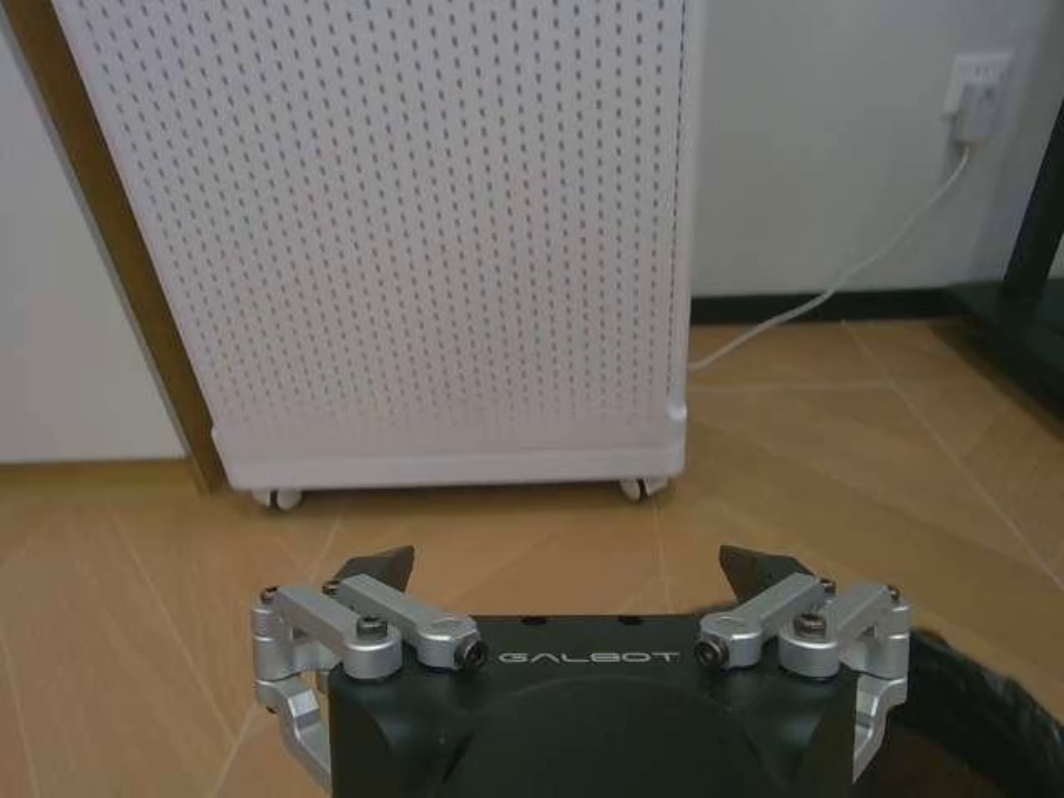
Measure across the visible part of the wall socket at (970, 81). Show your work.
True span ≈ 7.3 cm
Edge pixels: (952, 77), (999, 88)
Apparent span = √((999 − 952)² + (88 − 77)²) = 48 px
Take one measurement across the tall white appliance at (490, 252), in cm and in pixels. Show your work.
True span ≈ 53.8 cm
Edge pixels: (152, 252), (690, 252)
Apparent span = 690 − 152 = 538 px
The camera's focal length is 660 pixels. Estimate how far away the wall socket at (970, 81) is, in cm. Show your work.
Distance = focal length × true span ÷ apparent span = 660 × 7.3 ÷ 48 = 100.4 cm
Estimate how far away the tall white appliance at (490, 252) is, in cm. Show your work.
Distance = focal length × true span ÷ apparent span = 660 × 53.8 ÷ 538 = 66.0 cm
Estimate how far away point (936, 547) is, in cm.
73.1
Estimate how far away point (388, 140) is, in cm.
58.9
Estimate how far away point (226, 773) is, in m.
0.569
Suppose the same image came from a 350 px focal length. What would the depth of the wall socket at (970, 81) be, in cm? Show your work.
Distance = focal length × true span ÷ apparent span = 350 × 7.3 ÷ 48 = 53.2 cm
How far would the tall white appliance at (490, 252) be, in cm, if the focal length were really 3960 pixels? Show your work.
Distance = focal length × true span ÷ apparent span = 3960 × 53.8 ÷ 538 = 396.0 cm
